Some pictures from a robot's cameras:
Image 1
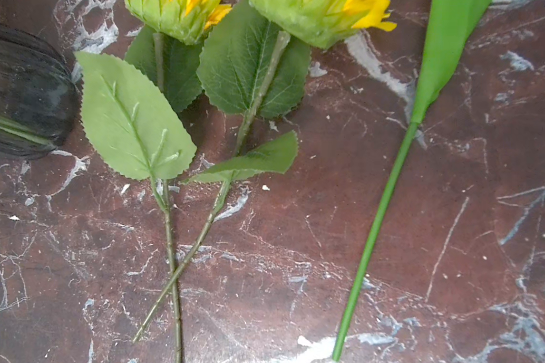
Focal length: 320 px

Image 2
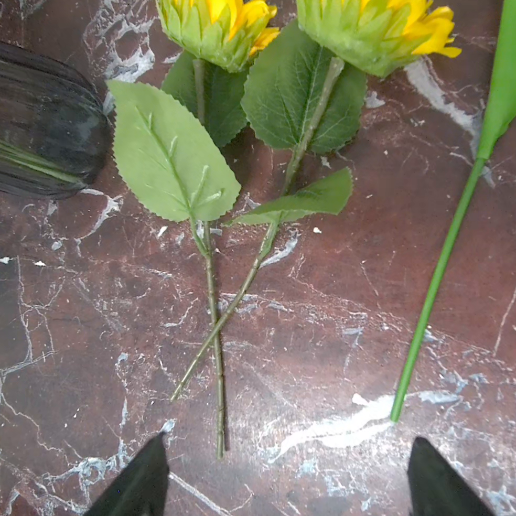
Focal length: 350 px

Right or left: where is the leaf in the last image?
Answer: Left.
